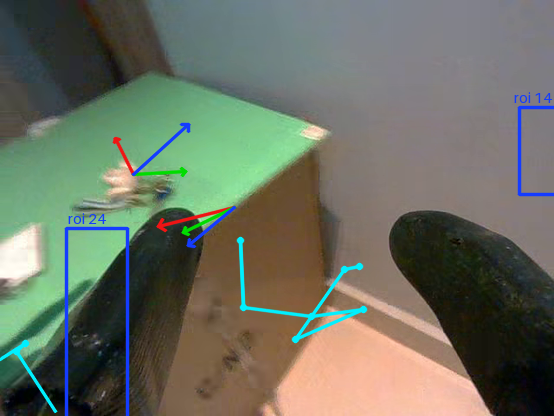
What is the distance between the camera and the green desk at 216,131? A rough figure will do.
roughly 46 centimeters
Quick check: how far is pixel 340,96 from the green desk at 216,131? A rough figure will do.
roughly 16 centimeters
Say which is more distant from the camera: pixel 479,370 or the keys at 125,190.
the keys at 125,190
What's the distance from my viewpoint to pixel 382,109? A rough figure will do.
roughly 42 centimeters
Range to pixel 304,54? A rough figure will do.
roughly 43 centimeters
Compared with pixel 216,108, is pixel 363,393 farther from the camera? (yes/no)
yes
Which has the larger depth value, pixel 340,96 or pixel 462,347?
pixel 340,96
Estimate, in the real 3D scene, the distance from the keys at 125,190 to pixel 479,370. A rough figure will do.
roughly 38 centimeters
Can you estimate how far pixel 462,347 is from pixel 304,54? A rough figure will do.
roughly 41 centimeters
